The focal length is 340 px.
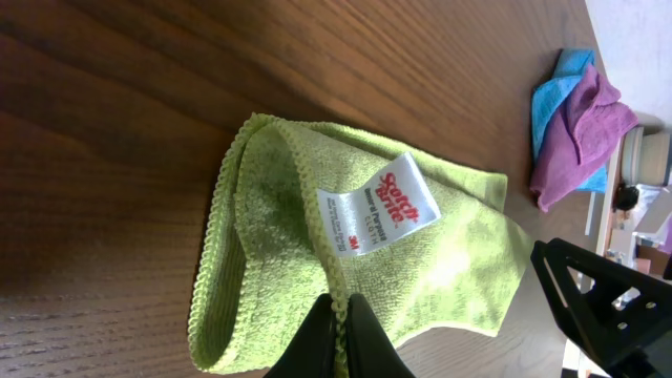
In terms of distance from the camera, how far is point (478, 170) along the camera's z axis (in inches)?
11.40

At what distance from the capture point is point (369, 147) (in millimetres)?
186

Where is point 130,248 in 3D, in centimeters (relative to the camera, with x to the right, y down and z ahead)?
(-6.8, 1.9, 11.0)

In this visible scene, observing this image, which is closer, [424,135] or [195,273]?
[195,273]

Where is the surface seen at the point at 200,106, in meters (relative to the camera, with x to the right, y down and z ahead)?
(-0.049, -0.029, 0.120)

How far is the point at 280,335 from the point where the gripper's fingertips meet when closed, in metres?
0.060

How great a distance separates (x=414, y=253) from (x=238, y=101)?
5.18 inches

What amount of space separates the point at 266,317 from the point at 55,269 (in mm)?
72

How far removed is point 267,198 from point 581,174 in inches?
18.09

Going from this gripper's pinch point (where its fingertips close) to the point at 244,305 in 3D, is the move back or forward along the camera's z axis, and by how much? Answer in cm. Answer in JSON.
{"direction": "forward", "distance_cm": 3.4}

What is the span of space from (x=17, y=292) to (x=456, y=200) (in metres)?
0.226

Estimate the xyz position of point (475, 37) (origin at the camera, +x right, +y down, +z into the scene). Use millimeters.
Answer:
(106, -119, 264)

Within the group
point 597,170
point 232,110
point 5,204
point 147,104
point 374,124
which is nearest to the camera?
point 5,204

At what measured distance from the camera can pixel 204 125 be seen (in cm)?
12.2

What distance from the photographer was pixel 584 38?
0.532 metres

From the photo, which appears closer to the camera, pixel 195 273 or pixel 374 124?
pixel 195 273

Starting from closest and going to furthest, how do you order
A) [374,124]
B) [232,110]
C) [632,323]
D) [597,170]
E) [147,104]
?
[147,104] < [232,110] < [374,124] < [632,323] < [597,170]

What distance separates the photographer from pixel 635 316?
213 millimetres

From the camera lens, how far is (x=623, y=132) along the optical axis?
1.448 ft

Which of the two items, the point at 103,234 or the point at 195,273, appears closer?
the point at 103,234

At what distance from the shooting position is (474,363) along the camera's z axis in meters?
0.353

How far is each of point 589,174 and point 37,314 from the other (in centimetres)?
55.5

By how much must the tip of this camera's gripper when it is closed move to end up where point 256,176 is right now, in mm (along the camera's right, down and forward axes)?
(-31, -39, 37)

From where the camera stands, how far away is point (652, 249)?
144.0 cm

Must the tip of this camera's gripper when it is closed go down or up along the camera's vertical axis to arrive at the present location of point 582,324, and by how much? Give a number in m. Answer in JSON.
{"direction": "down", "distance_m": 0.057}

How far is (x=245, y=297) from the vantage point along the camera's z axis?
13.0cm

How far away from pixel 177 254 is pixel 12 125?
5.9cm
